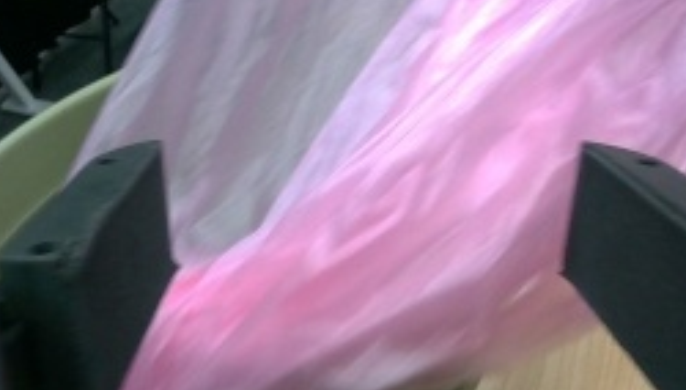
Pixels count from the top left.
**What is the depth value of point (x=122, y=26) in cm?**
218.2 cm

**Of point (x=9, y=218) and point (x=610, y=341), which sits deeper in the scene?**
point (x=610, y=341)

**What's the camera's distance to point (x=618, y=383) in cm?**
31.8 cm

